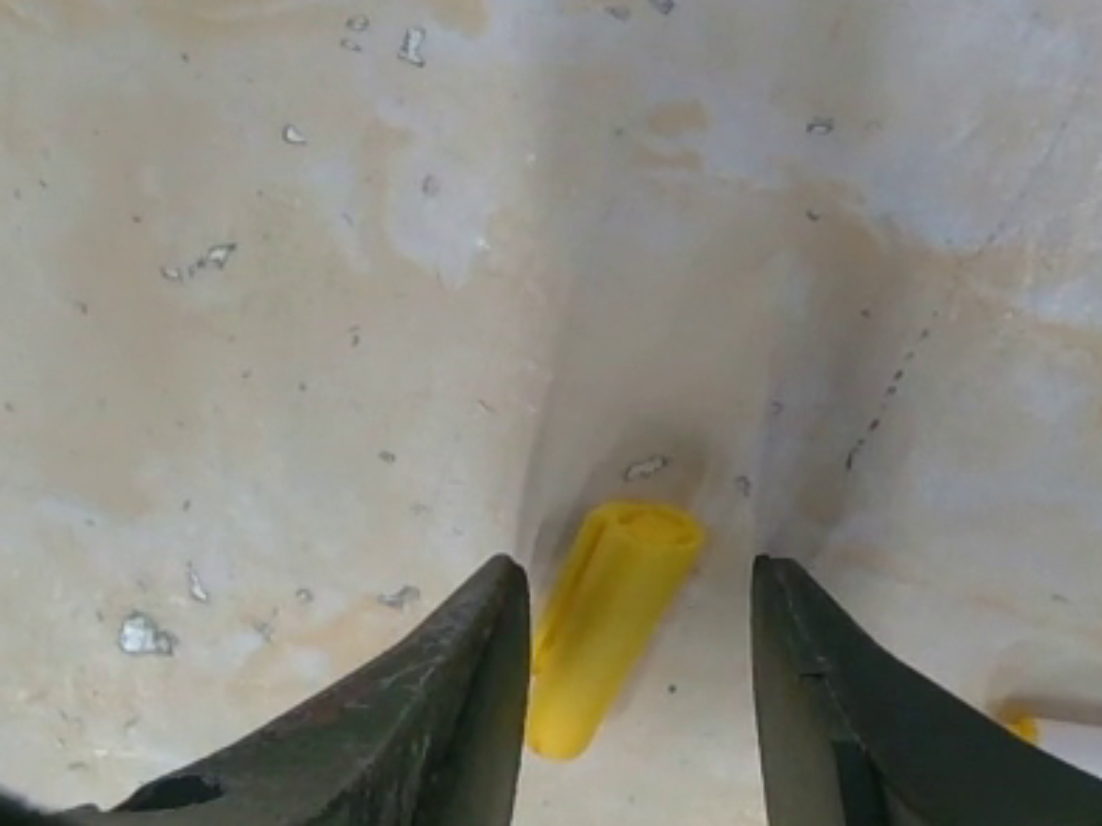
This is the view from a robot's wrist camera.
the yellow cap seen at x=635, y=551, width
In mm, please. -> 14 mm
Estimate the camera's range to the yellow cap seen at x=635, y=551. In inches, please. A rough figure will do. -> 6 in
